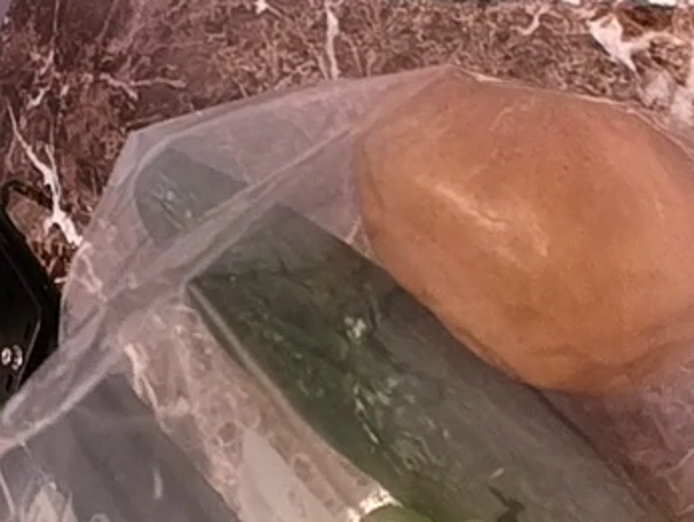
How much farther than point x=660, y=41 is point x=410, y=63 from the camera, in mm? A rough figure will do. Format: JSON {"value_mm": 52}
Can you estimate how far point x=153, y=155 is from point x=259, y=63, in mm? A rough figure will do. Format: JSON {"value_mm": 66}
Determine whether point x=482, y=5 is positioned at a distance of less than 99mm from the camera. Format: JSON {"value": false}
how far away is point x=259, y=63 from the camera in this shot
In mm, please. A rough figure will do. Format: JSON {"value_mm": 270}
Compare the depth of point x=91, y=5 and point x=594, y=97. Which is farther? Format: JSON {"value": "point x=91, y=5"}
